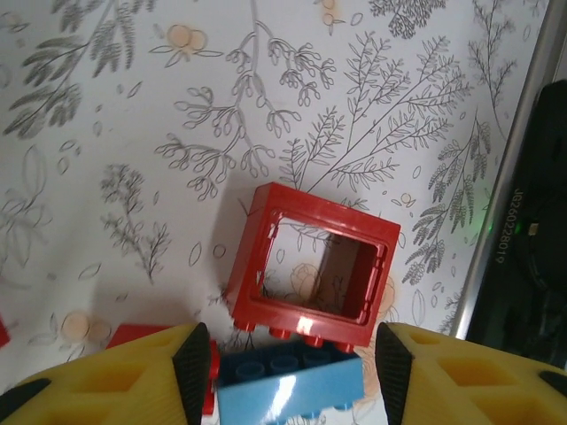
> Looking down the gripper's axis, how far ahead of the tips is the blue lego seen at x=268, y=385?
About 2.6 centimetres along the axis.
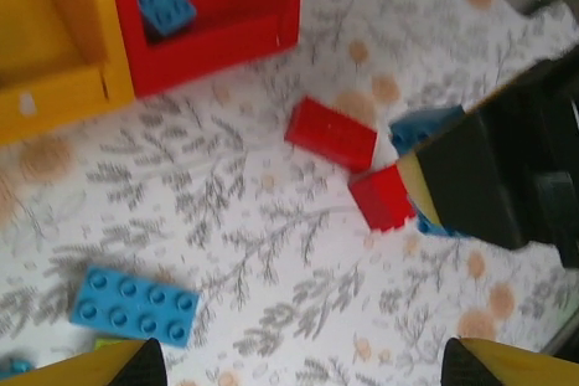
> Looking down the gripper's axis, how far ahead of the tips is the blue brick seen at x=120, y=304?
About 13.7 centimetres along the axis.
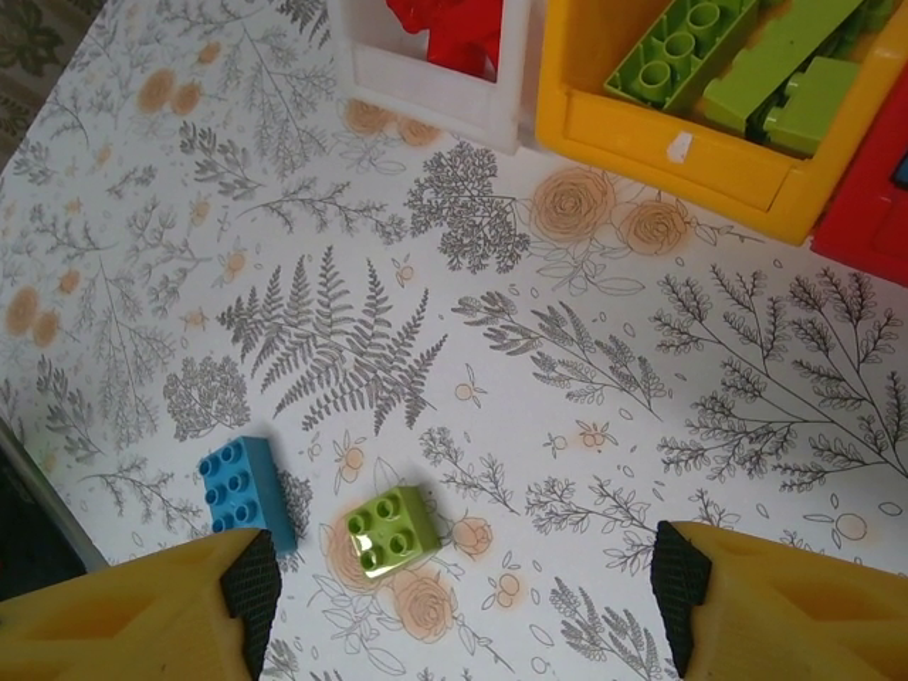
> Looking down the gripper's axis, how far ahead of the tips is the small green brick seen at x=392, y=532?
About 11.6 centimetres along the axis.
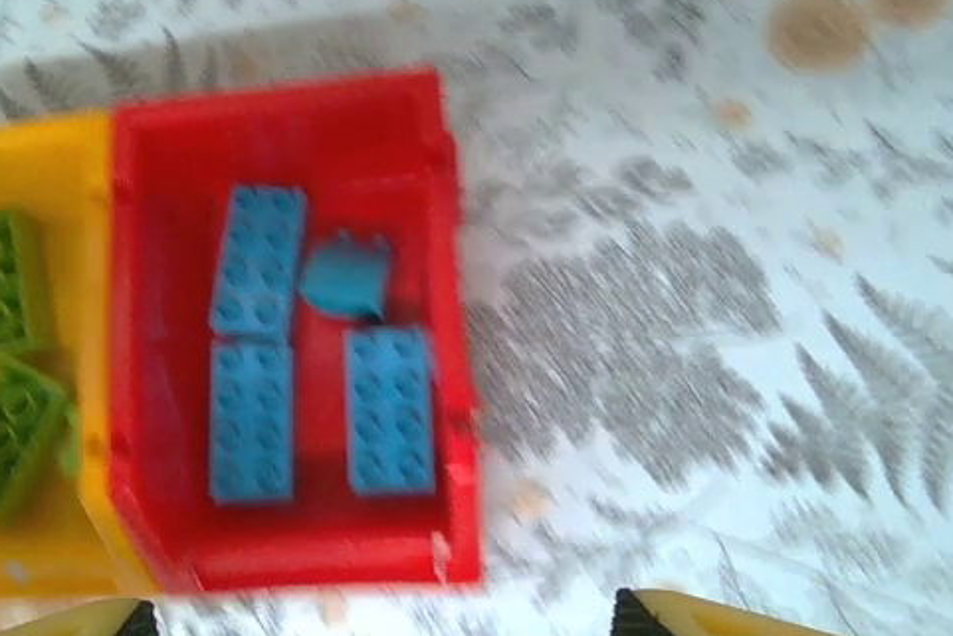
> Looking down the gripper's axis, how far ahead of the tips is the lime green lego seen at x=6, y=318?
About 23.3 centimetres along the axis.
